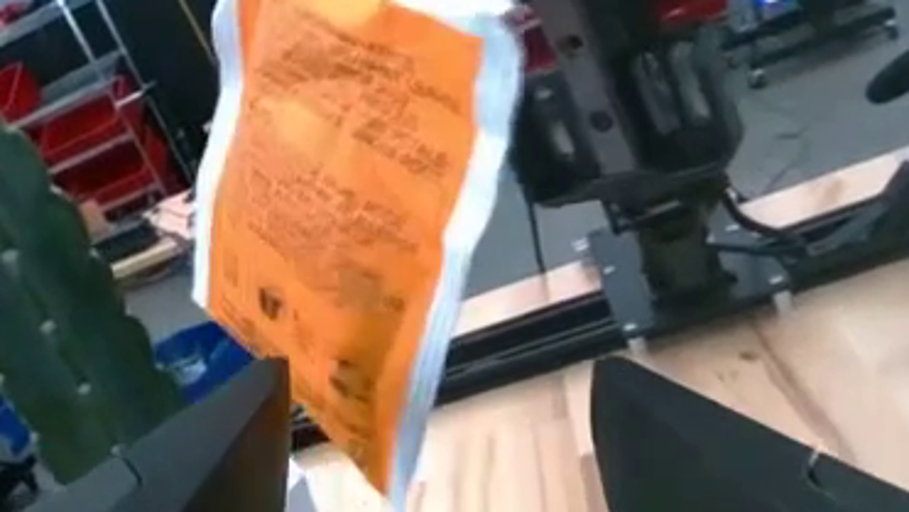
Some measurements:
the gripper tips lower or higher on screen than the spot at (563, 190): lower
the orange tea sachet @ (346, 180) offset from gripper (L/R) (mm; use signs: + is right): -14
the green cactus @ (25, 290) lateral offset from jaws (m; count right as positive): -0.150
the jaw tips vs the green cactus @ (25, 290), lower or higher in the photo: lower
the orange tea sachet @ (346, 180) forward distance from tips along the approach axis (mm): 13
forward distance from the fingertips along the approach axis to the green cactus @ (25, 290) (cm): 19.6
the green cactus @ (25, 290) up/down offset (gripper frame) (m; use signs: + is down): 0.064
